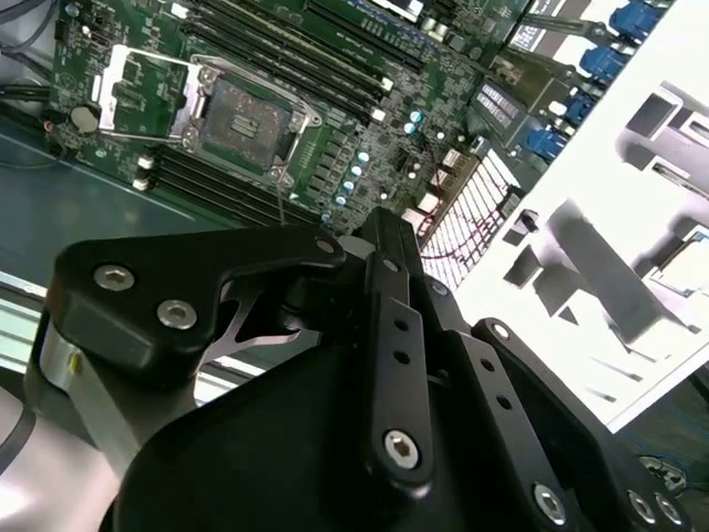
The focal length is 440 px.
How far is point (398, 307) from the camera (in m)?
0.099
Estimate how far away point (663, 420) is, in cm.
172.0
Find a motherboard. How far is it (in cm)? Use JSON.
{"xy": [245, 111], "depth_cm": 33.0}
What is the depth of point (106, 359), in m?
0.070
